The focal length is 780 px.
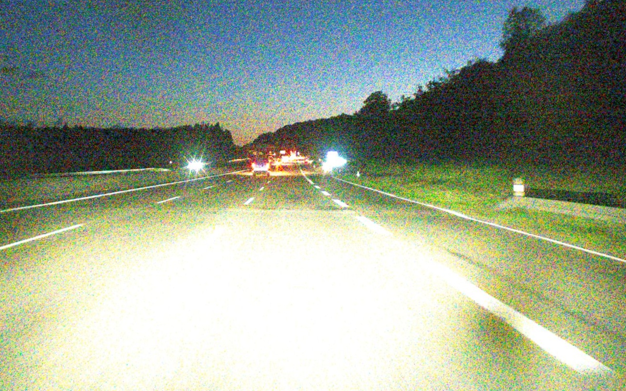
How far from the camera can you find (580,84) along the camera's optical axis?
115ft

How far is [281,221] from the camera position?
21.9 meters

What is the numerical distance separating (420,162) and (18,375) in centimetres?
5812

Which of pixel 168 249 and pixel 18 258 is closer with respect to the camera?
pixel 18 258

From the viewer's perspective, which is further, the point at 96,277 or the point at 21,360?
the point at 96,277

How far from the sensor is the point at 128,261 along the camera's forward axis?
12.7 meters

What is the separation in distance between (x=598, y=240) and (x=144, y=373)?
12.3 m

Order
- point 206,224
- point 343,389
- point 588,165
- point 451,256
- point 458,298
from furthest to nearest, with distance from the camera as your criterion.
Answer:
point 588,165 → point 206,224 → point 451,256 → point 458,298 → point 343,389

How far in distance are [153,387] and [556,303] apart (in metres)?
5.31

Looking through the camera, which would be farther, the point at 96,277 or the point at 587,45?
the point at 587,45

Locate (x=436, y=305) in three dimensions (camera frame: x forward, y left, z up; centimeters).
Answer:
(898, -142, -120)

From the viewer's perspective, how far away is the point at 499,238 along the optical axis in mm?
17291

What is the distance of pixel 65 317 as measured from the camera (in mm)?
8162

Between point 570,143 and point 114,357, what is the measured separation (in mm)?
29440

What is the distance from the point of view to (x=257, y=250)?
14.4m

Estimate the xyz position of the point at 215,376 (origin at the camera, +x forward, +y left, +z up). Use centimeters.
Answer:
(594, 74, -131)

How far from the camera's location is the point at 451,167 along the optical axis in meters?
51.8

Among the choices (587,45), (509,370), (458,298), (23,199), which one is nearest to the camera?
(509,370)

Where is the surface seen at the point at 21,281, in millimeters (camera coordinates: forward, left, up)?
(10469, 3942, -1103)

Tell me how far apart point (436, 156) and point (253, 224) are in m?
37.1

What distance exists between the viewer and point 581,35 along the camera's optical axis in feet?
167

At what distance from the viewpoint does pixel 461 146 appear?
5346cm

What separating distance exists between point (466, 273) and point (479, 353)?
4.94 metres
